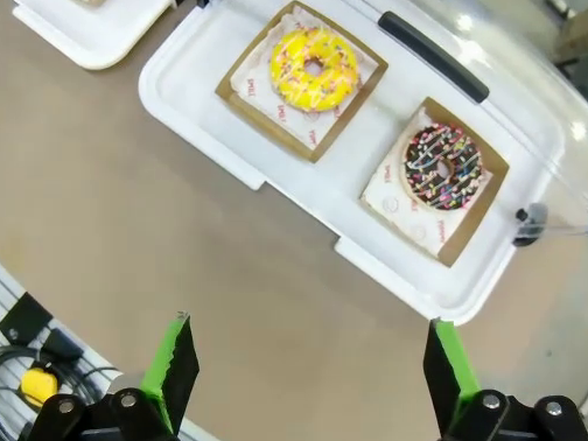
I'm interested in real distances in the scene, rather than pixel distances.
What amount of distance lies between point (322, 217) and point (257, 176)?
3.11 inches

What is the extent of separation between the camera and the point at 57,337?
0.553 m

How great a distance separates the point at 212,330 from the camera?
44.8 centimetres

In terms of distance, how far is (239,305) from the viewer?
1.481 ft

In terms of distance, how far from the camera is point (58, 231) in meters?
0.431

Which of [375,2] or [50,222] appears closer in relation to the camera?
[375,2]

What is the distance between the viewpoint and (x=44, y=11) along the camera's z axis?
417 millimetres

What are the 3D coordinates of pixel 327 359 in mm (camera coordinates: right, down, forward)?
(38, 157, 461)

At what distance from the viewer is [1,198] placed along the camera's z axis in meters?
0.423

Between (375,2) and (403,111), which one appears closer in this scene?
(375,2)

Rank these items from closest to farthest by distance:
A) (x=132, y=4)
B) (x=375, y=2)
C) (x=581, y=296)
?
1. (x=375, y=2)
2. (x=132, y=4)
3. (x=581, y=296)

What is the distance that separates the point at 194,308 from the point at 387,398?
9.85 inches

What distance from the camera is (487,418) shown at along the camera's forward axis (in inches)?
3.31

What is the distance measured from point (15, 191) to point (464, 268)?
0.535m

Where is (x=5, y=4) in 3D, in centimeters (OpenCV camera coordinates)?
(-38.8, -28.8, 42.0)

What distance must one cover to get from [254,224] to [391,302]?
0.582 ft

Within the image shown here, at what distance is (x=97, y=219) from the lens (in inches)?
17.16

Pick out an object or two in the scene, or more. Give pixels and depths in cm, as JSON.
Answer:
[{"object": "yellow donut", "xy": [312, 69], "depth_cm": 42.2}, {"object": "dark sprinkled donut", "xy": [440, 166], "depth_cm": 44.1}]
